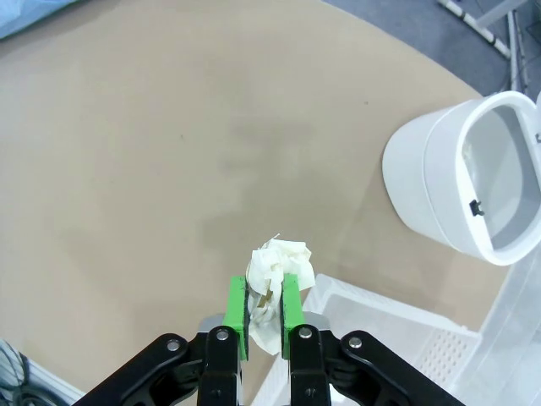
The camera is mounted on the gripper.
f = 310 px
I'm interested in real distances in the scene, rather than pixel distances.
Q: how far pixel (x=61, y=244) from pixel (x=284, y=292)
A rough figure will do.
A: 32 centimeters
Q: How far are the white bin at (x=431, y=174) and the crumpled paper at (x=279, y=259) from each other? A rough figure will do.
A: 15 centimeters
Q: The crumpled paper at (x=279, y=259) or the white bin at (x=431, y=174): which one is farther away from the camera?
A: The white bin
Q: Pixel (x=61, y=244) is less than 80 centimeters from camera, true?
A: Yes
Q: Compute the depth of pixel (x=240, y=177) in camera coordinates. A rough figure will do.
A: 31 centimeters
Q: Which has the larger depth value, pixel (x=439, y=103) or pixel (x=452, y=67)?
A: Pixel (x=452, y=67)
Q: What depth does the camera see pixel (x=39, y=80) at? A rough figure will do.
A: 28 centimeters
